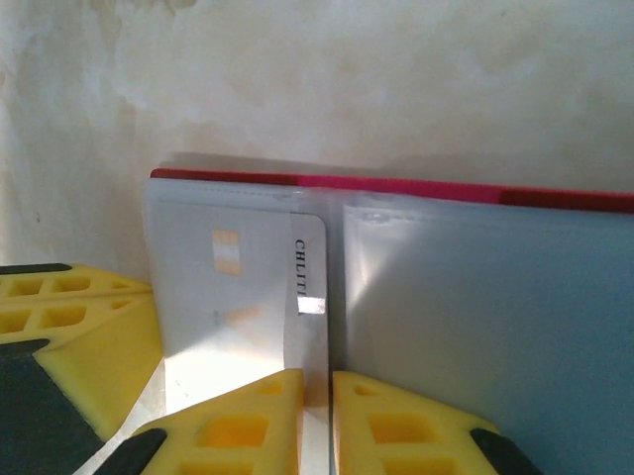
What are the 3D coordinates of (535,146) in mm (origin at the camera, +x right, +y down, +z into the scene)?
(35, -15, 61)

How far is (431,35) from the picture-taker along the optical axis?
0.07 metres

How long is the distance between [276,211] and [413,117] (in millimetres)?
35

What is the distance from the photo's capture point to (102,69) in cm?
12.9

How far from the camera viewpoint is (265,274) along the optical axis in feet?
0.30

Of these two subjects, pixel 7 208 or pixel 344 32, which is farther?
pixel 7 208

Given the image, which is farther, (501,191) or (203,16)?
(203,16)

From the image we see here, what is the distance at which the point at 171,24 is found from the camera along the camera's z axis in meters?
0.10

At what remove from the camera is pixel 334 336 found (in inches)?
3.43

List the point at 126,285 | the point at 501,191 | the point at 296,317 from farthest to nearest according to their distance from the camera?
the point at 126,285
the point at 296,317
the point at 501,191

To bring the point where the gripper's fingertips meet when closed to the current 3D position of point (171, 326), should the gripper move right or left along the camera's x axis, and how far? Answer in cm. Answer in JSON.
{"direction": "left", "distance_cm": 4.5}

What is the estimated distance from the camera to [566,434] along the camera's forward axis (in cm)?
6.3

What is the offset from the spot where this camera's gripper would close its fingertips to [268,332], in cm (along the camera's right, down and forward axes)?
(-1.2, -1.3, 0.3)

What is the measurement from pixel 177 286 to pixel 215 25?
0.07 meters

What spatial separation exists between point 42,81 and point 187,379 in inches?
5.33

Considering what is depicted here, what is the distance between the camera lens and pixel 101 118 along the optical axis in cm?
13.6

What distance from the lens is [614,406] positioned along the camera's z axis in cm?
5.9

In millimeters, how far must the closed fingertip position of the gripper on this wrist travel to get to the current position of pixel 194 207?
56

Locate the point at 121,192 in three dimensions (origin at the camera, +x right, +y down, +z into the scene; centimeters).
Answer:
(-6.9, -1.8, 13.8)

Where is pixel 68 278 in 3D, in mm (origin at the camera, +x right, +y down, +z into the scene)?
(-80, 12, 124)

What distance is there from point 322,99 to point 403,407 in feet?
0.21

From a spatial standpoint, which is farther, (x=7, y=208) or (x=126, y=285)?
(x=7, y=208)

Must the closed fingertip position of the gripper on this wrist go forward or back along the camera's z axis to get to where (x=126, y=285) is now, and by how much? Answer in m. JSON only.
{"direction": "forward", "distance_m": 0.032}

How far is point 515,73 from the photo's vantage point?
61 mm

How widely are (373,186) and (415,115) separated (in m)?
0.01

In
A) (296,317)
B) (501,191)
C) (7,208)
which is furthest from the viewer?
(7,208)
